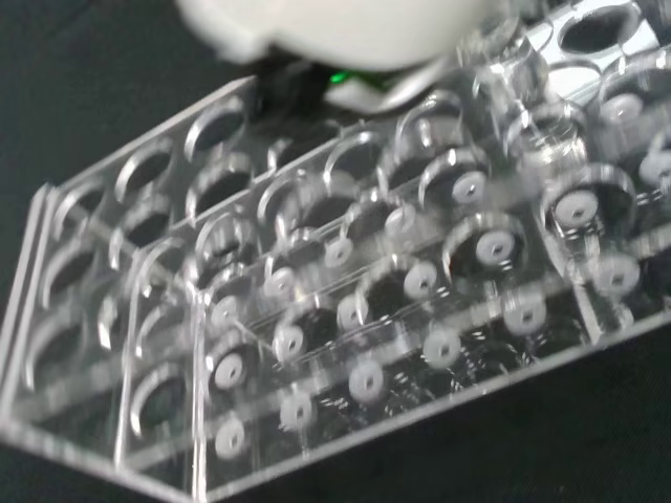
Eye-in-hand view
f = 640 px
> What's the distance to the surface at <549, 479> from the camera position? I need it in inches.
6.8 in
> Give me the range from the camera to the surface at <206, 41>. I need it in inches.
11.7 in
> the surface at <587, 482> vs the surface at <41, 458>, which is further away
The surface at <41, 458>
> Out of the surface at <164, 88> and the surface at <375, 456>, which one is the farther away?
The surface at <164, 88>
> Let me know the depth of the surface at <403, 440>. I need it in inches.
7.6 in
